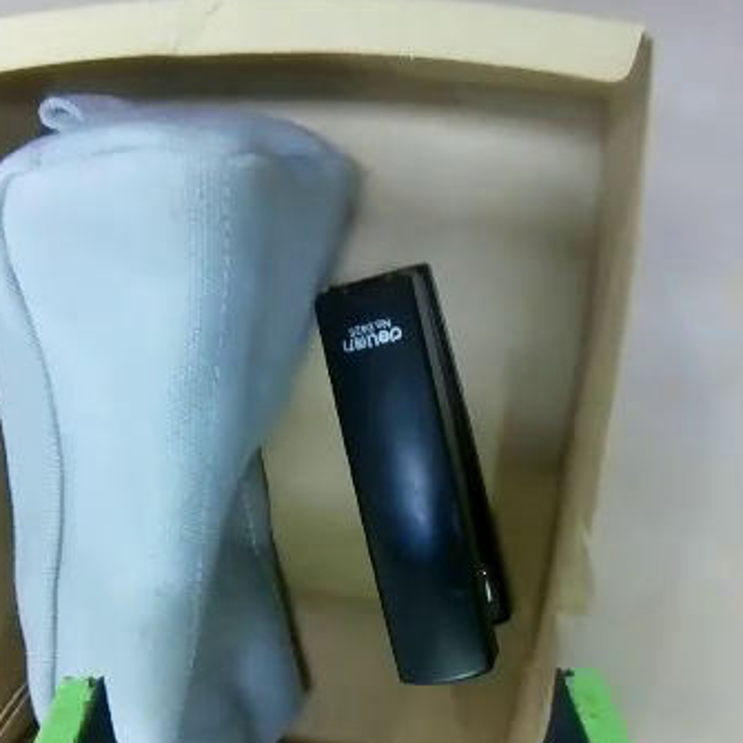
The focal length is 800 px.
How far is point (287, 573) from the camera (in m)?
0.276
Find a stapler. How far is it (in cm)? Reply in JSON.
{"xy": [413, 484], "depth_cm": 22.4}
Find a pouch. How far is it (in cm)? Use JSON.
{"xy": [147, 431], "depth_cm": 18.2}
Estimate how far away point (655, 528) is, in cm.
23.9
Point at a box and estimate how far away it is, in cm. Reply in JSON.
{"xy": [249, 32], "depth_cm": 13.9}
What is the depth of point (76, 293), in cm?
18.0
